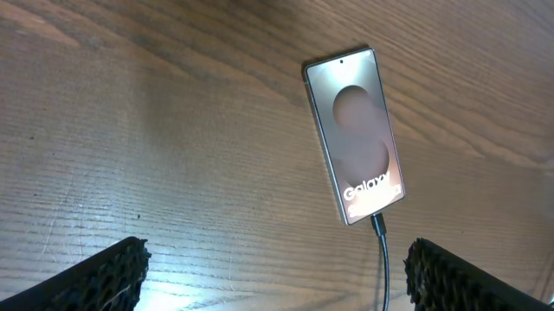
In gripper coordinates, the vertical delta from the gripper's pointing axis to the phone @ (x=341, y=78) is two centimetres up.
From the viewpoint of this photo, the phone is twenty-six centimetres away.
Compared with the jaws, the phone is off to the right.
